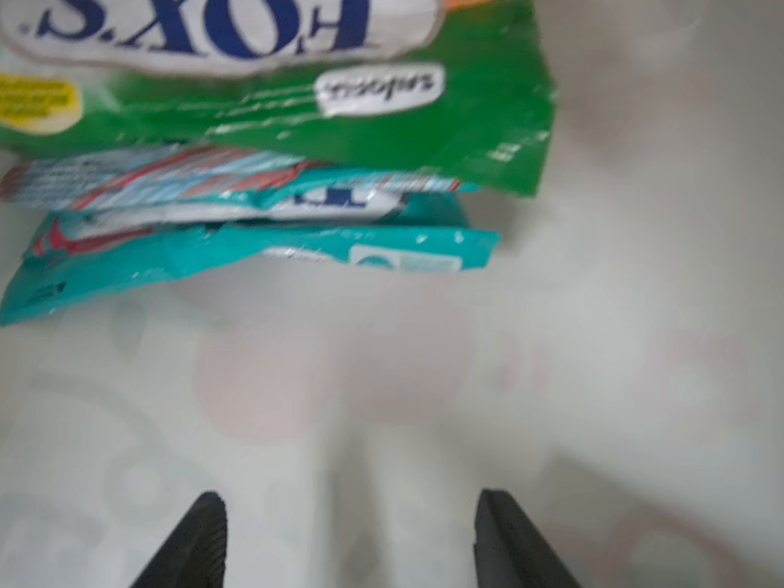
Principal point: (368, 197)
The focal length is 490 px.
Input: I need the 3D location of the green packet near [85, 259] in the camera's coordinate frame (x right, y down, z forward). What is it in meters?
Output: [-0.077, 0.005, 0.144]
